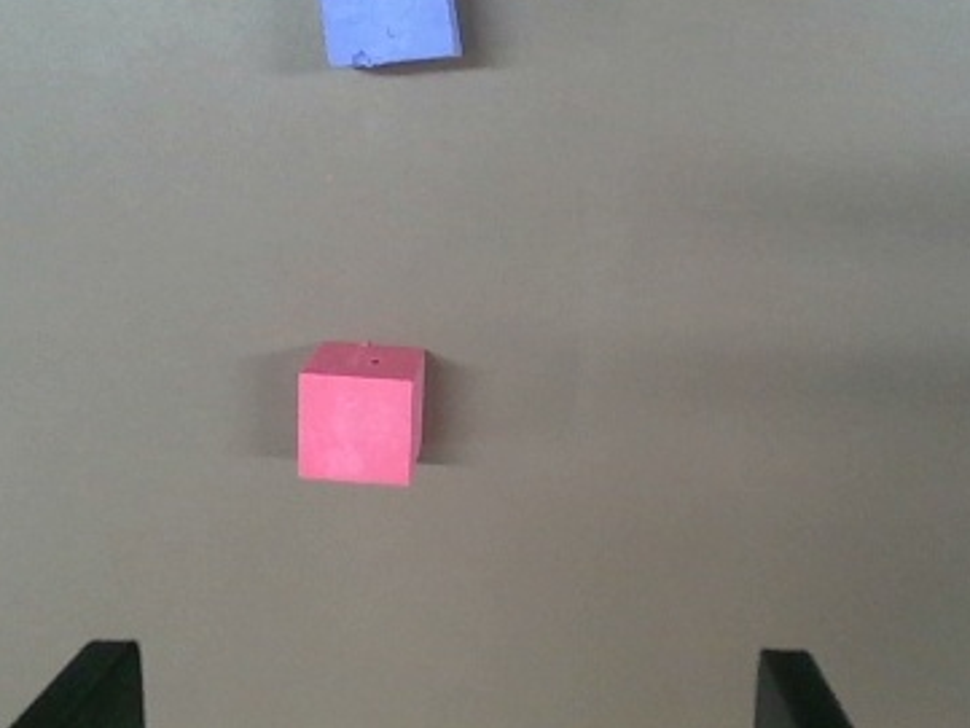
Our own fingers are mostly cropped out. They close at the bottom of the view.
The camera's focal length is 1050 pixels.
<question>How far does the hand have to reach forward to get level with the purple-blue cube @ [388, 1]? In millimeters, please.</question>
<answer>349 mm</answer>
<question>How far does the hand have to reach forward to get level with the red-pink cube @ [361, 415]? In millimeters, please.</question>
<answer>379 mm</answer>
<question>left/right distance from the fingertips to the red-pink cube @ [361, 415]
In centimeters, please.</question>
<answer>left 7.1 cm</answer>
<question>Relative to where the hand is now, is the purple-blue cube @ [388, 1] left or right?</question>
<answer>left</answer>
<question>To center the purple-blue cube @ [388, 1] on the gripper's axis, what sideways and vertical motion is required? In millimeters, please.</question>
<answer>left 51 mm, up 182 mm</answer>
